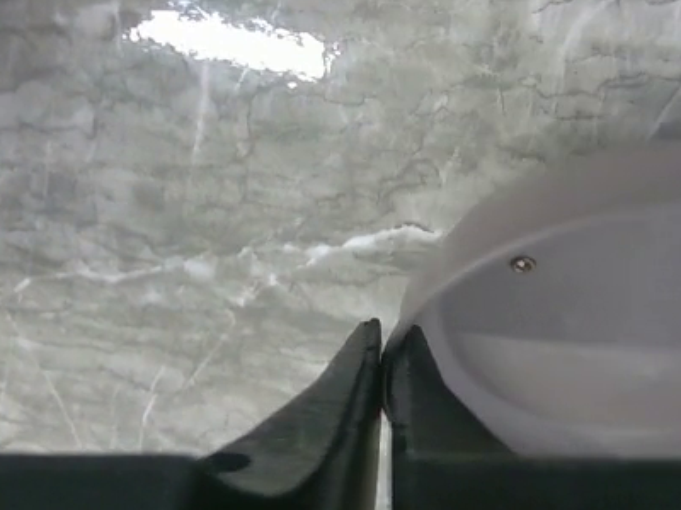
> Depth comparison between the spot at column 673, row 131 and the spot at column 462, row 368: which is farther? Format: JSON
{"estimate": "spot at column 462, row 368"}
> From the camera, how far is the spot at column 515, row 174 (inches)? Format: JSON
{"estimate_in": 5.7}
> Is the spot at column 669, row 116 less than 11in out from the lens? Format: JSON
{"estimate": true}
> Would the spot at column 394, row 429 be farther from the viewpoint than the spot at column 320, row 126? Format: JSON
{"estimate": false}
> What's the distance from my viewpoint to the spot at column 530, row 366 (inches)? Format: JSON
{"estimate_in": 6.4}
